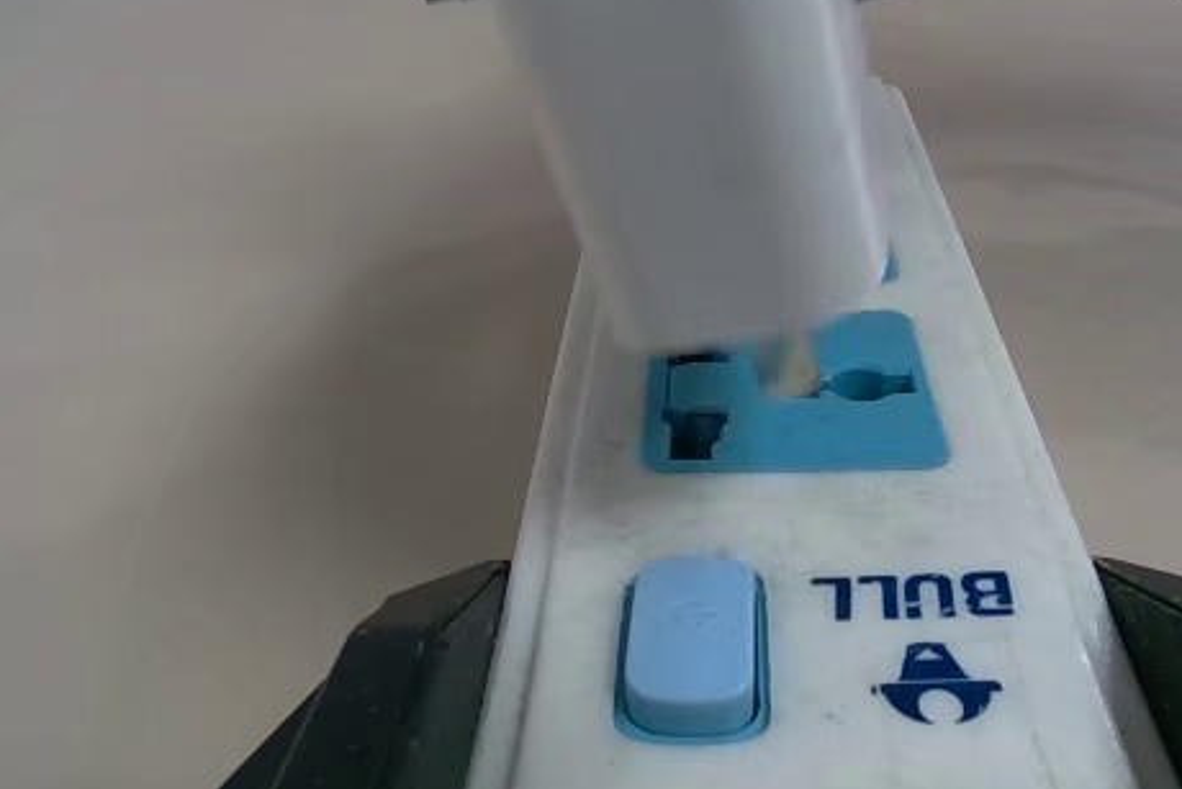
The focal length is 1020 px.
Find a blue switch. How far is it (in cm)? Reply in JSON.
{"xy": [692, 620], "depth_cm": 8.8}
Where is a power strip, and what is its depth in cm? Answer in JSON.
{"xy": [944, 787], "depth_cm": 7.8}
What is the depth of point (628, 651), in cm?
8.7
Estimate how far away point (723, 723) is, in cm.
8.3
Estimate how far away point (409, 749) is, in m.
0.07
